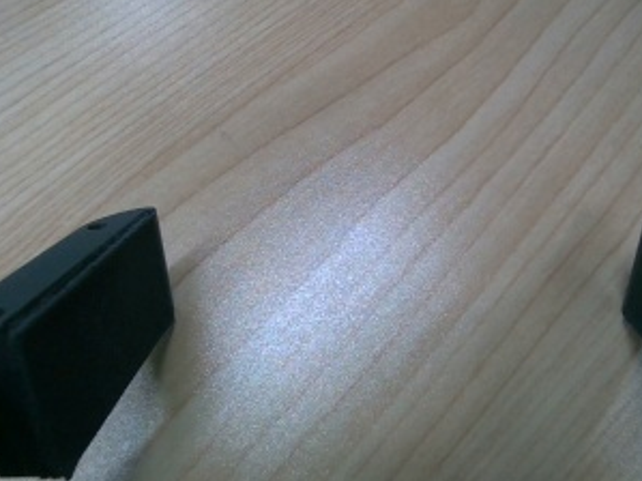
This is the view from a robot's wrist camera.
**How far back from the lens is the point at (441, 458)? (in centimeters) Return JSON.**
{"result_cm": 8.6}

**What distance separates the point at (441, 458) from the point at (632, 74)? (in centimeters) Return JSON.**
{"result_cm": 10.8}

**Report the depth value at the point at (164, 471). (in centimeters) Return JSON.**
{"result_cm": 8.9}

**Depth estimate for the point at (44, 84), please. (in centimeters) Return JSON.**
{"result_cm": 12.5}

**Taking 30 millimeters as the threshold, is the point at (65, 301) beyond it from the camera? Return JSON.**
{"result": true}

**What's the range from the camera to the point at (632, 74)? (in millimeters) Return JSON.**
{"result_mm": 115}

